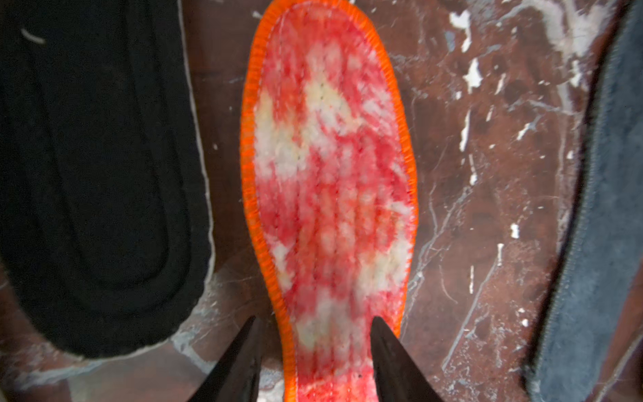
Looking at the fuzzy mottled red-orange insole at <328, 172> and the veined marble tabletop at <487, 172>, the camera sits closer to the fuzzy mottled red-orange insole.
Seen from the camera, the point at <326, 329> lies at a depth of 4 inches.
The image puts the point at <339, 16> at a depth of 3 inches.
